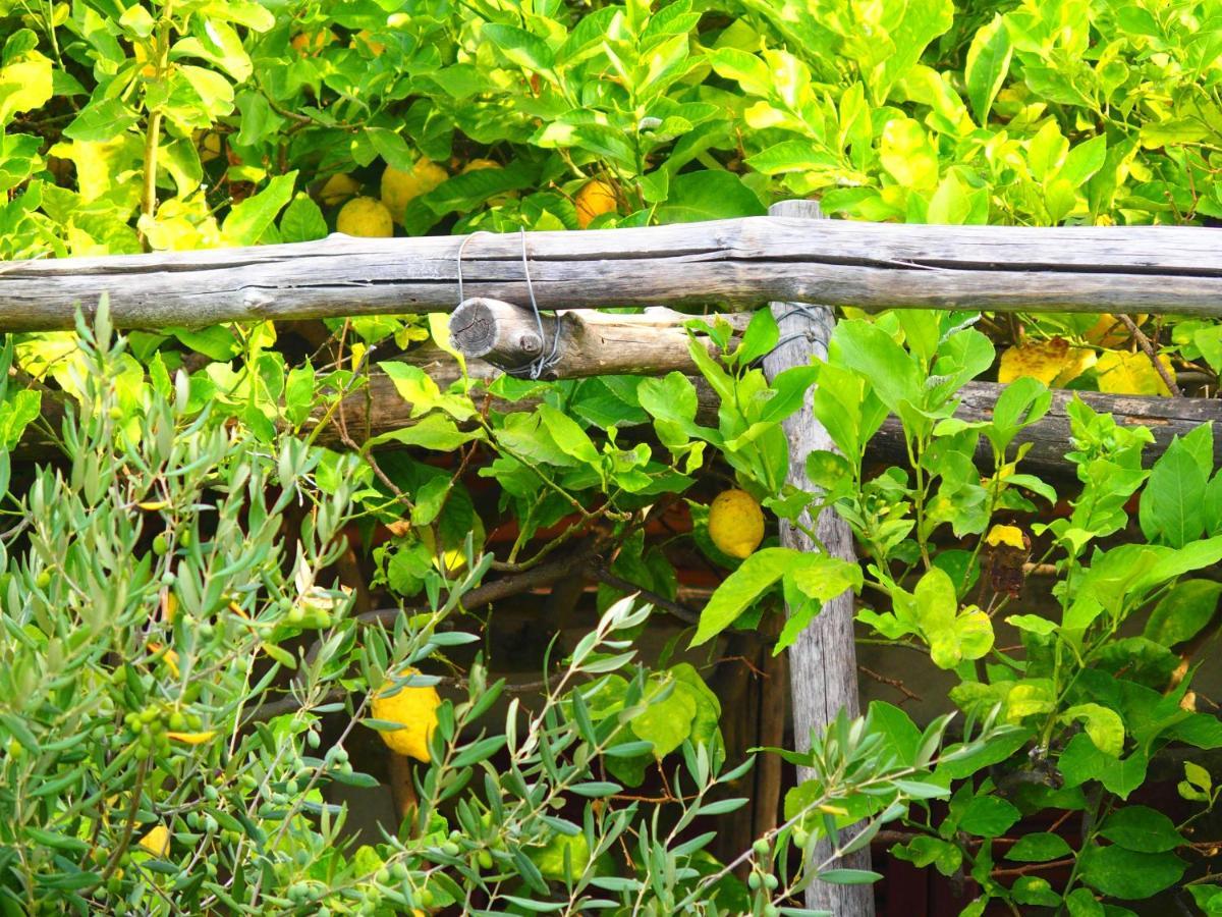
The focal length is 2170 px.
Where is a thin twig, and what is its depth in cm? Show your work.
Pixel: (647, 595)
Opposite edges: (593, 570), (699, 619)
Size in pixels = sqrt((699 - 593)**2 + (619 - 570)**2) = 117 px
True size ~ 12.4 cm
Distance = focal length * true size / size in pixels = 2170 * 12.4 / 117 = 230.0 cm
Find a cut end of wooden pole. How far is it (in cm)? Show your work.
Pixel: (495, 331)
Opposite edges: (450, 319), (542, 342)
Size in pixels = sqrt((542 - 450)**2 + (342 - 319)**2) = 95 px
True size ~ 8.1 cm
Distance = focal length * true size / size in pixels = 2170 * 8.1 / 95 = 185.0 cm
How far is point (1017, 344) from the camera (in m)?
2.24
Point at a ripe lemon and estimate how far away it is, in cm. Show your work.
Pixel: (409, 717)
Opposite edges: (402, 672), (417, 759)
Size in pixels = sqrt((417 - 402)**2 + (759 - 672)**2) = 88 px
True size ~ 9.2 cm
Distance = focal length * true size / size in pixels = 2170 * 9.2 / 88 = 226.9 cm
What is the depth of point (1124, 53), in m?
2.25
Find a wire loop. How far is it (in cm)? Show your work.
Pixel: (544, 353)
Opposite edges: (483, 230), (549, 368)
Size in pixels = sqrt((549 - 483)**2 + (368 - 230)**2) = 153 px
True size ~ 13.3 cm
Distance = focal length * true size / size in pixels = 2170 * 13.3 / 153 = 188.6 cm
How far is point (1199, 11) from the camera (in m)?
2.14
